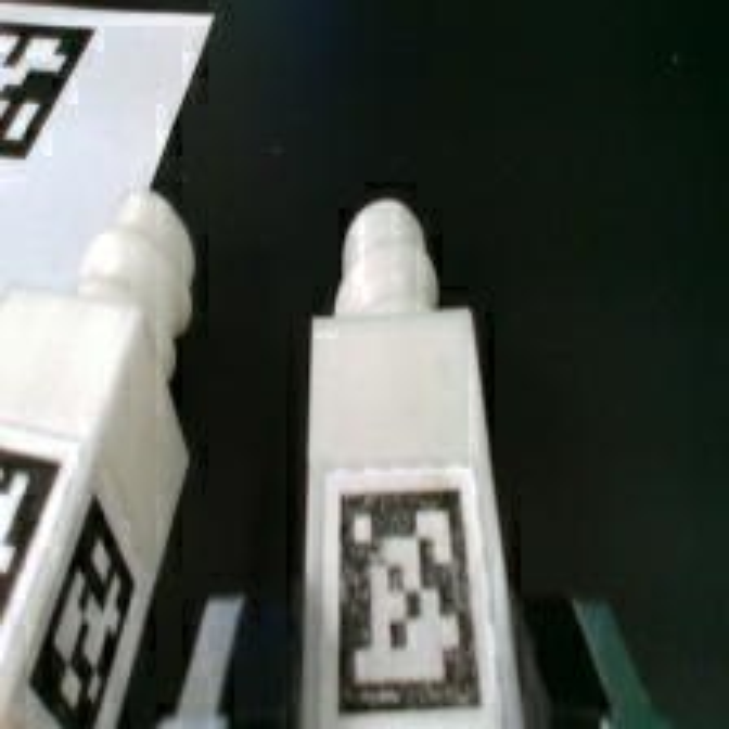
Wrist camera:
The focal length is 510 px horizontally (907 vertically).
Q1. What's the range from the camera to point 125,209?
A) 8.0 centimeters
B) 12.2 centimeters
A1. B

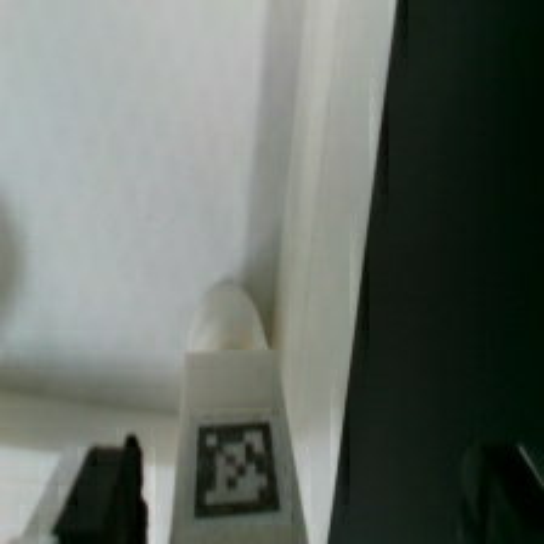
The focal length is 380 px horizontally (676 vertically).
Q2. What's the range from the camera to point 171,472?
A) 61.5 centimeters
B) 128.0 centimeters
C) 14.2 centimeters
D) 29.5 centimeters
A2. C

